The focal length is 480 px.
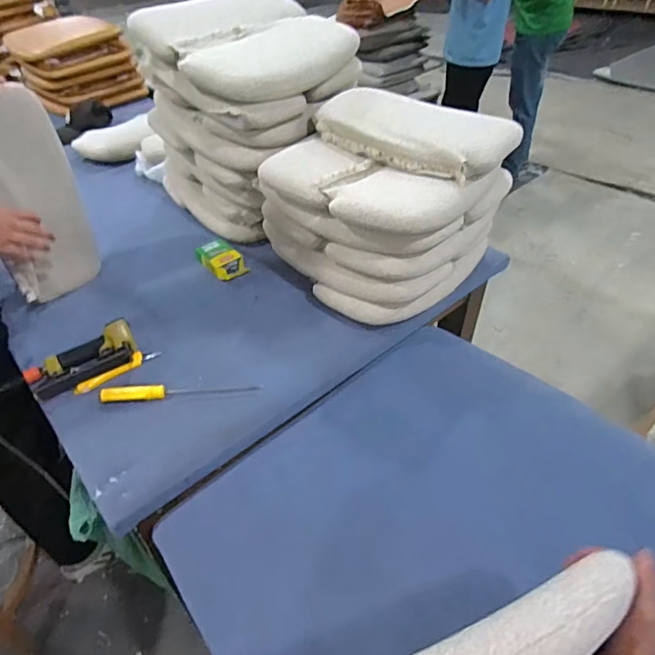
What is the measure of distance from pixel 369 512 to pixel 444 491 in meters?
0.138

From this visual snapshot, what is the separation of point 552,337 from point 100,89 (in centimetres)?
225.9

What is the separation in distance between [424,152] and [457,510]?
2.241 ft

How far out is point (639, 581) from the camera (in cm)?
45.8

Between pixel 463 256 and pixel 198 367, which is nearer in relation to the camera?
pixel 198 367

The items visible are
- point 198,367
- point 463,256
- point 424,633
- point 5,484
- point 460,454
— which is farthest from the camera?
point 5,484

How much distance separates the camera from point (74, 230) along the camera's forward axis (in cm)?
113.7

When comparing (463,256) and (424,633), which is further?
(463,256)

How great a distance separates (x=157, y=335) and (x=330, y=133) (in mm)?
599

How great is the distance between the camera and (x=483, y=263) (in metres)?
1.185

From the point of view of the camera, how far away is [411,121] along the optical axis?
1.064 metres

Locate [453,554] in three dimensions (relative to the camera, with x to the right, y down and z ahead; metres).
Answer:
(0.206, 0.372, 0.795)

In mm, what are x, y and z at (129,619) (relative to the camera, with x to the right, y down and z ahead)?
(-556, 817, 1333)

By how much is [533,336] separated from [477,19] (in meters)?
1.553

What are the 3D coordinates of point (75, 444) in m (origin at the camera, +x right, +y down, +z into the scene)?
(-0.438, 0.203, 0.826)

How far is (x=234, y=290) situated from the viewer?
1152 mm

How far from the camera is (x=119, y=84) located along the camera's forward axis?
2144mm

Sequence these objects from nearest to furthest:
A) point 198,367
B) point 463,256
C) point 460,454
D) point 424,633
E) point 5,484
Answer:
1. point 424,633
2. point 460,454
3. point 198,367
4. point 463,256
5. point 5,484

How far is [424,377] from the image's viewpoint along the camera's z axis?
3.099 feet

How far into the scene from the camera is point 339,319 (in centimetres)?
105.1

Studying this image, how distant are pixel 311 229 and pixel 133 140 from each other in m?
0.986

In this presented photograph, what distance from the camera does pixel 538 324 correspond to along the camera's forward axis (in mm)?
2091

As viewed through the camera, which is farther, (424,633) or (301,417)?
(301,417)
